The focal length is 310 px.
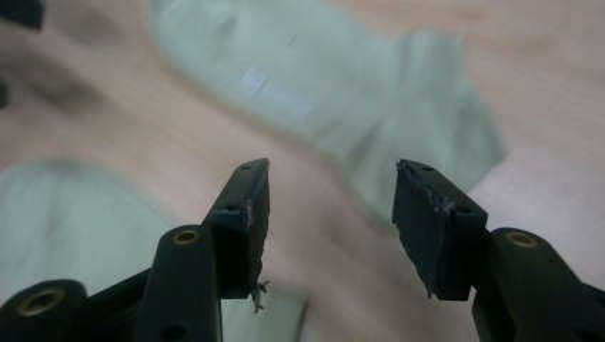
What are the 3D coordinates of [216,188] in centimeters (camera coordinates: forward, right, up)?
(15.4, -4.2, -0.9)

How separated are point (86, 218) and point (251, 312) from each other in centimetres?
9.6

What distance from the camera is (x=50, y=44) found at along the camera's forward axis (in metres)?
0.189

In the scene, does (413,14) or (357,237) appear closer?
(357,237)

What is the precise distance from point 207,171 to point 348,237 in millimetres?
77

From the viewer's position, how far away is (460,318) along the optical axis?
0.129m

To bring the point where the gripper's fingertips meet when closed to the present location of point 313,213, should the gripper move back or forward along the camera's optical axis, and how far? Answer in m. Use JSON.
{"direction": "forward", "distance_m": 0.033}

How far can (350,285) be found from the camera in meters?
0.136

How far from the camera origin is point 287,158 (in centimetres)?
15.4

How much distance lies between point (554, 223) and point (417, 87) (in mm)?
86

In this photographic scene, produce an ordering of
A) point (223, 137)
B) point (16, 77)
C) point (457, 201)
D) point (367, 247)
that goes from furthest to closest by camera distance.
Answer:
point (16, 77) → point (223, 137) → point (367, 247) → point (457, 201)

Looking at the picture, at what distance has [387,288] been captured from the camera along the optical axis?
134 mm

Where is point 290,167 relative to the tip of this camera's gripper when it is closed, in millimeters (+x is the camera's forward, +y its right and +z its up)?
(40, -15, 8)

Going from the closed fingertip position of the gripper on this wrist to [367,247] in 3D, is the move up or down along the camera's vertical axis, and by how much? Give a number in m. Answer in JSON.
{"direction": "down", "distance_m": 0.028}

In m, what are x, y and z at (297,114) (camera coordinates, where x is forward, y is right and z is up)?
(0.159, -0.002, 0.029)

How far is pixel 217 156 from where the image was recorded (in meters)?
0.158

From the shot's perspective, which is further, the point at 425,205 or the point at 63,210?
the point at 63,210

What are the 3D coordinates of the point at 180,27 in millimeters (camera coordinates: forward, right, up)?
(182, -72, 84)

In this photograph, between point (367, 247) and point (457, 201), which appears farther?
point (367, 247)

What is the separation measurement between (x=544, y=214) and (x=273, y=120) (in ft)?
0.434

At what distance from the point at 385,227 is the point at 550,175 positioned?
0.257ft

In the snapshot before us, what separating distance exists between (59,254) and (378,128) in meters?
0.166

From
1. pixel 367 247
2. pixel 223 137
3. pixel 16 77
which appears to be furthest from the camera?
pixel 16 77

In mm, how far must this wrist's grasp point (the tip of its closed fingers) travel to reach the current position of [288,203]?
40

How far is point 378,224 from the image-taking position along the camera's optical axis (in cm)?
14.2

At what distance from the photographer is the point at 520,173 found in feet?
0.464

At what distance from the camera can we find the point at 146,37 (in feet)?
0.600
